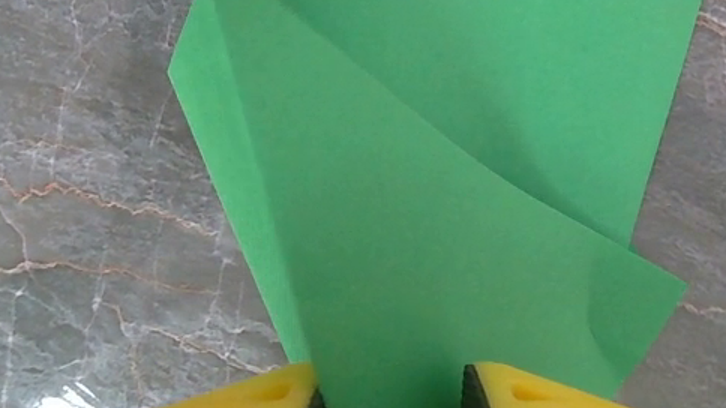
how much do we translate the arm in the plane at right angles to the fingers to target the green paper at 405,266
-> right: 0.0 cm / up: 1.6 cm
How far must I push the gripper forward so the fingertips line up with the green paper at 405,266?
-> 1.0 cm
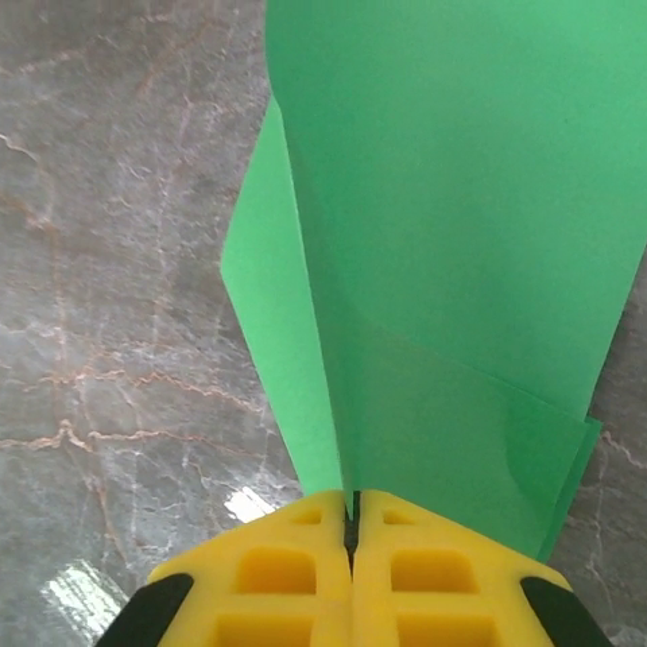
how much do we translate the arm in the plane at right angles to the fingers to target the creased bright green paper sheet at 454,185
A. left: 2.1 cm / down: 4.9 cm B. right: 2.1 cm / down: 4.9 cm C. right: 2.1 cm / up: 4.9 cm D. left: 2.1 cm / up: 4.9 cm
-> C.
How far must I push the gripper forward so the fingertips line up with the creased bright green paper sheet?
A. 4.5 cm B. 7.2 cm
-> A.
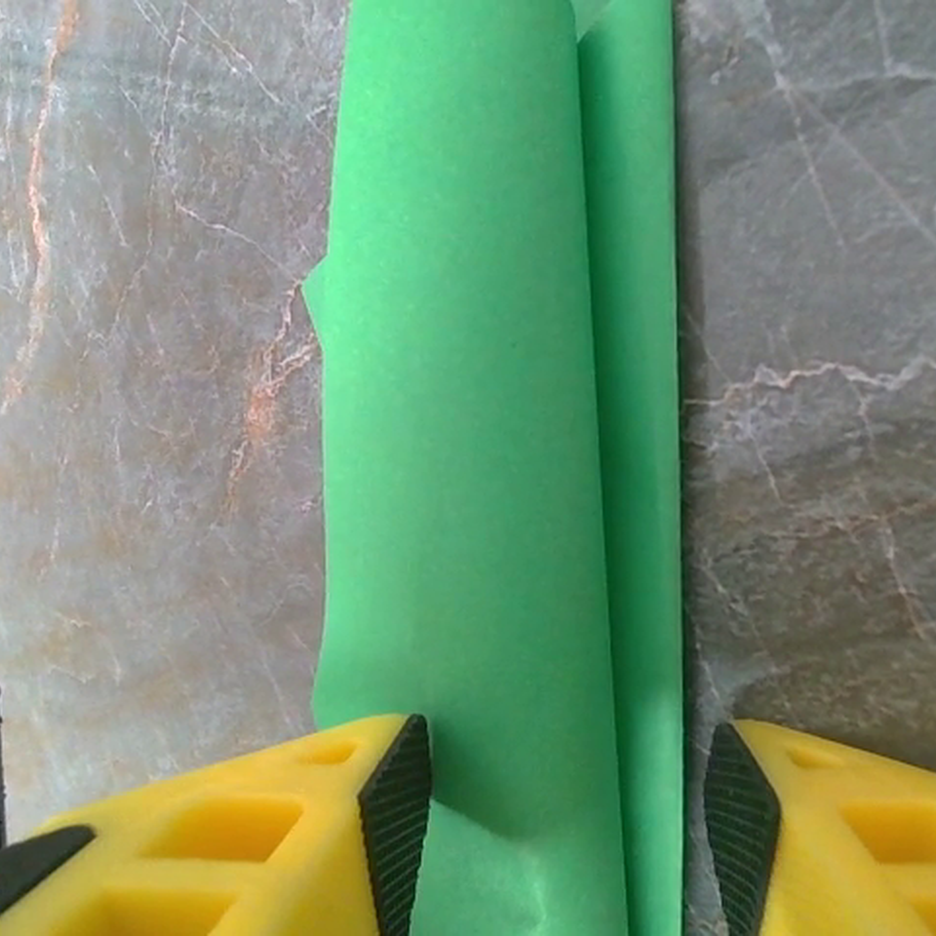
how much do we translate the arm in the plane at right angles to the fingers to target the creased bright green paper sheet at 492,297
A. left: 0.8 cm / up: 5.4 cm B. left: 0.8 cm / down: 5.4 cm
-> A.
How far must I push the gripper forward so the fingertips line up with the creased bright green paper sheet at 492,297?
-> 0.7 cm
